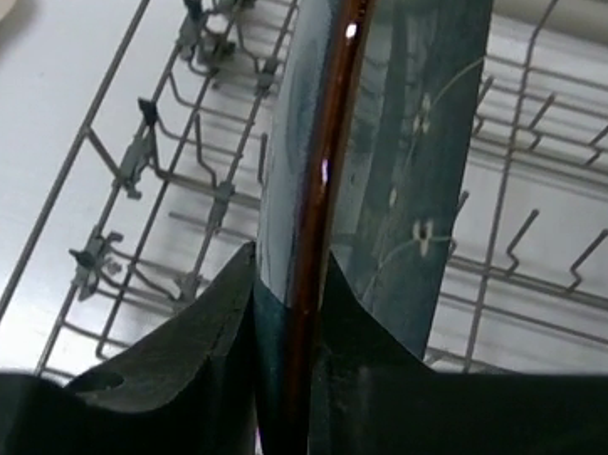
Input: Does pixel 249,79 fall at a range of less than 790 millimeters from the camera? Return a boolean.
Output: True
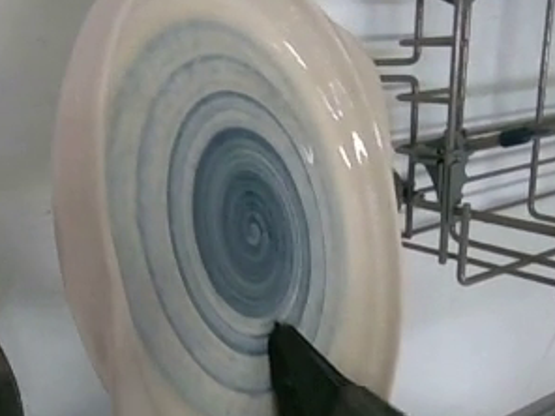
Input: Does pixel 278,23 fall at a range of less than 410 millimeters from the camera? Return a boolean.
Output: True
